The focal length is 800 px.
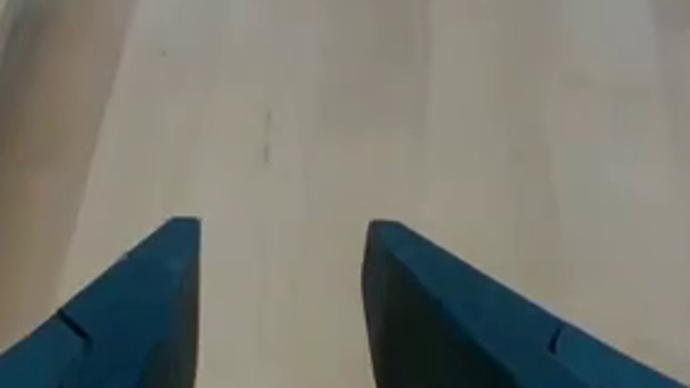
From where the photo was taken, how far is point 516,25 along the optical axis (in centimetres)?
36.7

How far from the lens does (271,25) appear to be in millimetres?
371

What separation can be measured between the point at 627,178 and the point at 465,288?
26.2cm

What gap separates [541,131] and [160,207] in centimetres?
15.9

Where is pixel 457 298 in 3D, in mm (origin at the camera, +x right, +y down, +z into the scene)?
(11, 10, 84)

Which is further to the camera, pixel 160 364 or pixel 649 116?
pixel 649 116

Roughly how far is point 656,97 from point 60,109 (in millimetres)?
256

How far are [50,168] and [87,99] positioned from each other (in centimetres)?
3.8

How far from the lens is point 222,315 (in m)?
0.304

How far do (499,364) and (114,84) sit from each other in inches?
12.37

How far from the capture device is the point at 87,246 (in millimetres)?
316

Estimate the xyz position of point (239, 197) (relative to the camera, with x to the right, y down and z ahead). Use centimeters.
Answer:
(-4.4, 0.1, 32.8)

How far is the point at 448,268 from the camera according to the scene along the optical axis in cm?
9.2

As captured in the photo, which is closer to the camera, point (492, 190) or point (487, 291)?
point (487, 291)

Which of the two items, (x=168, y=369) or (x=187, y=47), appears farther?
(x=187, y=47)

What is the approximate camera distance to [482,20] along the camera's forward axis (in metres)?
0.369

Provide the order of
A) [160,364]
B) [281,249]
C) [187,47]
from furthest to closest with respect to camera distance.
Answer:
1. [187,47]
2. [281,249]
3. [160,364]

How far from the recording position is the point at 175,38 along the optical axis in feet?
1.205

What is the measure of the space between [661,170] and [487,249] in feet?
0.251

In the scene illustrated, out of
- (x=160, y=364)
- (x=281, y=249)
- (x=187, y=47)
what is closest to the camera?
(x=160, y=364)

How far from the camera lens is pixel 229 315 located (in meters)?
0.304

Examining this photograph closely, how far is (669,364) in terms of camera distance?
297 mm

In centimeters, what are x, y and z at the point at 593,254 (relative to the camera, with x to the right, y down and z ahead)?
(9.0, 2.1, 31.6)
